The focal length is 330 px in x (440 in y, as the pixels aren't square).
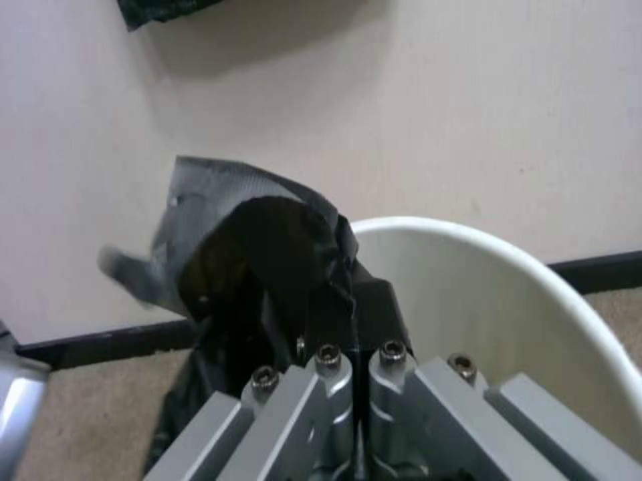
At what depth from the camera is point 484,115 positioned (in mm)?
466

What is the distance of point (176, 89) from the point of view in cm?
43.1

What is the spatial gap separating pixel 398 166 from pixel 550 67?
222 mm

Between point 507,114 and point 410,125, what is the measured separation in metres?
0.14

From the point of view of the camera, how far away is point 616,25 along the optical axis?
0.41 m

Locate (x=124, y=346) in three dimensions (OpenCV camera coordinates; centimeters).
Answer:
(-39.8, 15.8, 64.8)

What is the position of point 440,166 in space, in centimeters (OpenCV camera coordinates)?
(18.4, -8.8, 50.3)

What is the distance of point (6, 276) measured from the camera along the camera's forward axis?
57.7cm

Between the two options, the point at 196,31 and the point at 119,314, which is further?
the point at 119,314

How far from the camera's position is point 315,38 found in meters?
0.41

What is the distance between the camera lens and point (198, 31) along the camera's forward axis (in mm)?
399

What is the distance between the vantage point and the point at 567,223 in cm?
55.9

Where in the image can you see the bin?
[508, 294]

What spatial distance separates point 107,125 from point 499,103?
0.55 m

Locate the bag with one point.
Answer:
(268, 248)

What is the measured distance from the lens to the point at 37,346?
0.66 m

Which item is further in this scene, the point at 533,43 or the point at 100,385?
the point at 100,385

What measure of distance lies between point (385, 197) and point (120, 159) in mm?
404
